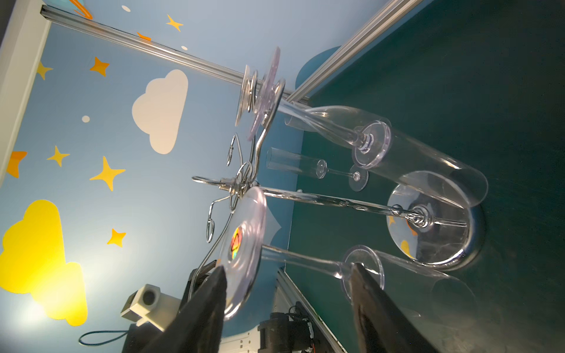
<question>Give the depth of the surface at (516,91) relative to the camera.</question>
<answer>approx. 26.1 centimetres</answer>
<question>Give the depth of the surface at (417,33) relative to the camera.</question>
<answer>approx. 42.0 centimetres</answer>
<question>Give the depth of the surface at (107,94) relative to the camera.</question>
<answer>approx. 69.9 centimetres</answer>
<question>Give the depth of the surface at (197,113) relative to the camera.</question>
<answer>approx. 80.0 centimetres</answer>
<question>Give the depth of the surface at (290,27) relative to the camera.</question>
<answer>approx. 54.7 centimetres</answer>
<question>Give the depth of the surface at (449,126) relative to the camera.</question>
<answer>approx. 33.0 centimetres</answer>
